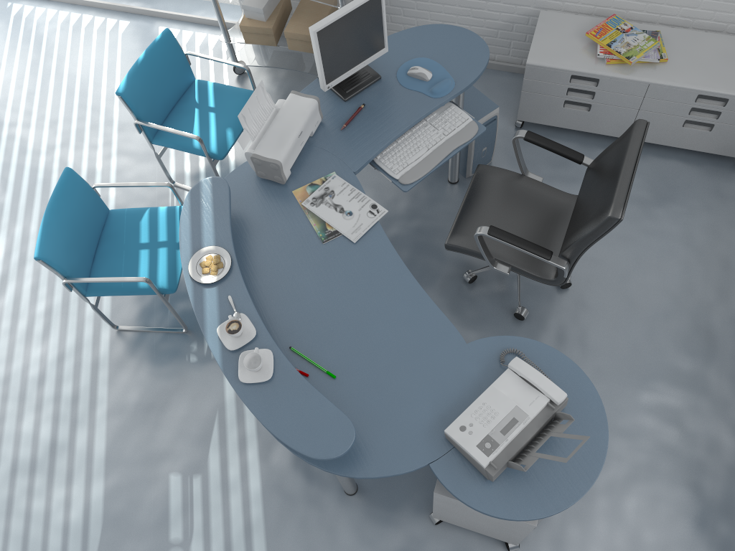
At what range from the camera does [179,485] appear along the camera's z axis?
2856 mm

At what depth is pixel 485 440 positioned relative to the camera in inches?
78.9

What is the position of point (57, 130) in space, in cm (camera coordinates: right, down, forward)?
(-195, -91, 400)

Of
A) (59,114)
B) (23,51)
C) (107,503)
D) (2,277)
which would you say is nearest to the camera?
(107,503)

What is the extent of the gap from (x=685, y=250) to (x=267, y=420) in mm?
2343

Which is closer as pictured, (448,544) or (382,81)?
(448,544)

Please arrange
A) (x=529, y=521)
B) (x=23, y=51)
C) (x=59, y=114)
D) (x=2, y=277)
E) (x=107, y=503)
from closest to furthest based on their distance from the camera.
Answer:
(x=529, y=521) → (x=107, y=503) → (x=2, y=277) → (x=59, y=114) → (x=23, y=51)

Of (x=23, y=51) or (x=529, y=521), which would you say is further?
(x=23, y=51)

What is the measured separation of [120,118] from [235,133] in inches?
44.2

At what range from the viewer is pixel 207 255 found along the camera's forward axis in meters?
2.36

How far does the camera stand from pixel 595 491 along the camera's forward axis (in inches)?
106

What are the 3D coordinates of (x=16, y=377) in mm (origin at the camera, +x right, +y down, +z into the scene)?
(-1753, 512, 3183)

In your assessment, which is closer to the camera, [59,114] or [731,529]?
[731,529]

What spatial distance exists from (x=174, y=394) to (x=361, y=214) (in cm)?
132

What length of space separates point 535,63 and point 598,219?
1290 millimetres

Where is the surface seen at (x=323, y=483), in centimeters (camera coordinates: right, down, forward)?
(-19, 92, 281)

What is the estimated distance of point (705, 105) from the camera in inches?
125

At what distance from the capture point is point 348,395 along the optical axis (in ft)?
7.23

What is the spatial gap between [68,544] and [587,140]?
331 cm

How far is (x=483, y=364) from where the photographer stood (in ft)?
7.28

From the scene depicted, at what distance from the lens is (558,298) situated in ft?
10.3

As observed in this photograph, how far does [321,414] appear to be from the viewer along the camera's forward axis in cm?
203

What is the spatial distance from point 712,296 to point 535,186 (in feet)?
3.41
